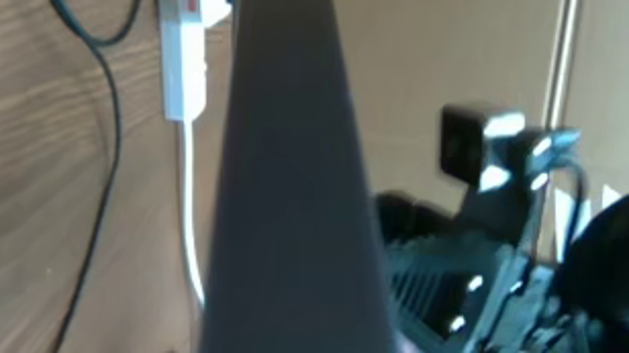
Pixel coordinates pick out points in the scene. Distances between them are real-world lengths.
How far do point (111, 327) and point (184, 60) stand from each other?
263mm

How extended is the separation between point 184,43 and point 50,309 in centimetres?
27.9

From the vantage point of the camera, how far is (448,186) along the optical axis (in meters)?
1.060

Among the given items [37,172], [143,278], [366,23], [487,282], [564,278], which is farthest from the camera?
[366,23]

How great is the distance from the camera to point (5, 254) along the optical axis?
44.2 centimetres

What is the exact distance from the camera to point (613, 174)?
3.288ft

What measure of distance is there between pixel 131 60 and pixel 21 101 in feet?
0.534

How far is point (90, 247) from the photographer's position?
1.822ft

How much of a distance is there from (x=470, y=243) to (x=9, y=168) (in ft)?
0.989

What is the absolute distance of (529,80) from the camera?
0.973m

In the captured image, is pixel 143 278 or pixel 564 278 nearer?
pixel 564 278

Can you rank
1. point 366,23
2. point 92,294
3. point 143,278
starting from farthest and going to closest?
point 366,23
point 143,278
point 92,294

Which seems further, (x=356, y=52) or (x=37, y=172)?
(x=356, y=52)

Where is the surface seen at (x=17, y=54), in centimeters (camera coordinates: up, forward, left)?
(8.1, 42.6, 19.6)

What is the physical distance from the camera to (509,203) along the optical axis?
0.358 metres

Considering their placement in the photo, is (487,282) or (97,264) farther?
(97,264)

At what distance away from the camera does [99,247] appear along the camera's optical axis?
0.572m

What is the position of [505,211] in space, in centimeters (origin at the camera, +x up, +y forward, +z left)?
(-1.8, 35.9, -10.1)

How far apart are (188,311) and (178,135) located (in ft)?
0.753

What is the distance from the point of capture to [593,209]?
102.7cm

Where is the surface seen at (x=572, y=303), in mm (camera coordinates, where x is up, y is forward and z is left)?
(-71, 383, -145)

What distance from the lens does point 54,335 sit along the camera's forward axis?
0.518m

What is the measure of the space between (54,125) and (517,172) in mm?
326
